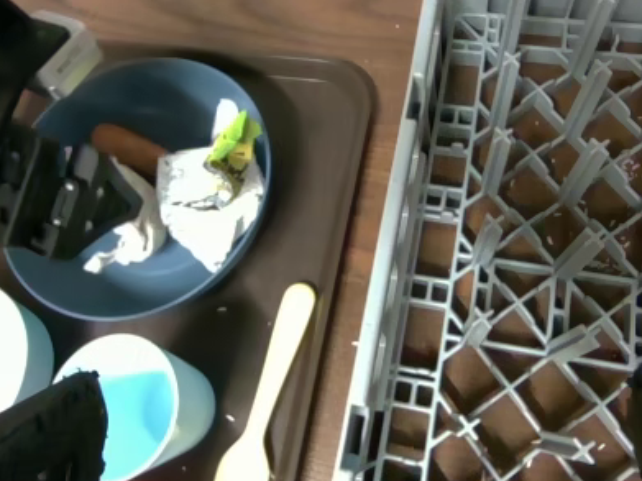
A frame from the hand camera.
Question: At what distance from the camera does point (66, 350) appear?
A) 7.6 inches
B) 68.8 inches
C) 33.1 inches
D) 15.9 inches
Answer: D) 15.9 inches

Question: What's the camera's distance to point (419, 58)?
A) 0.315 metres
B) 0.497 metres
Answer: A) 0.315 metres

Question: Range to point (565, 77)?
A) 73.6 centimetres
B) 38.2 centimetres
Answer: B) 38.2 centimetres

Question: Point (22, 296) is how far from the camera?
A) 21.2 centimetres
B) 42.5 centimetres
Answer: B) 42.5 centimetres

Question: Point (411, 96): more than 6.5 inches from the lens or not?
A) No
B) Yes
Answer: B) Yes

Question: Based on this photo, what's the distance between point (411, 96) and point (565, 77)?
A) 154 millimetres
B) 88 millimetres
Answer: A) 154 millimetres

